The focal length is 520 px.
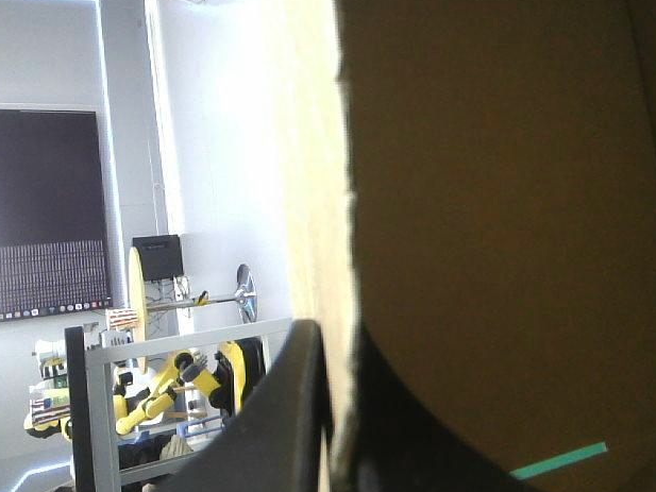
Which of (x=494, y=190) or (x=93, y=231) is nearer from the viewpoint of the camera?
(x=494, y=190)

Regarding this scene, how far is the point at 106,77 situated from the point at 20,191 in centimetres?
113.8

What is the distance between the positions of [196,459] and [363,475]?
2.2 cm

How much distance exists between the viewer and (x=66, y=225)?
4070 millimetres

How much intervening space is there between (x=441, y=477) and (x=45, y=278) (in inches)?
175.63

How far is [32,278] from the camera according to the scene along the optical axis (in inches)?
155.28

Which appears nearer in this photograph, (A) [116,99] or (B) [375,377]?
(B) [375,377]

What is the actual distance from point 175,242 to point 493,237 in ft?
14.135

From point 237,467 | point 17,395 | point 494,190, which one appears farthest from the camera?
point 17,395

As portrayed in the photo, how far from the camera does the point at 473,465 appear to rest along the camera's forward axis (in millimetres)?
66

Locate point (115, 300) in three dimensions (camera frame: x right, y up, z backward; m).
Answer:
(-1.667, -0.423, -4.165)

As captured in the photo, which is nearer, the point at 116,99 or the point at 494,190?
the point at 494,190

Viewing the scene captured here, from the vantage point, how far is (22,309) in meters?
3.894

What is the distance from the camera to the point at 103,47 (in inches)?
168.45

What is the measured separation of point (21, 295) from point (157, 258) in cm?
97.4

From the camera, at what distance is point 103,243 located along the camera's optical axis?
4163 mm

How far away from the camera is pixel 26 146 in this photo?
400.3cm

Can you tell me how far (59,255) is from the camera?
402.8 cm

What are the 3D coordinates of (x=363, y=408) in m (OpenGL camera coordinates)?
(0.005, -0.025, -0.082)

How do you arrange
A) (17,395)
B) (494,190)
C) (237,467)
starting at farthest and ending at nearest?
(17,395) → (494,190) → (237,467)

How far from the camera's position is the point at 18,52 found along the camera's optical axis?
4.027 m

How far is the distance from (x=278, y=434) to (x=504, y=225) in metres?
0.117

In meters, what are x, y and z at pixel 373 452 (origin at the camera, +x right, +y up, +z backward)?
(0.006, -0.027, -0.070)
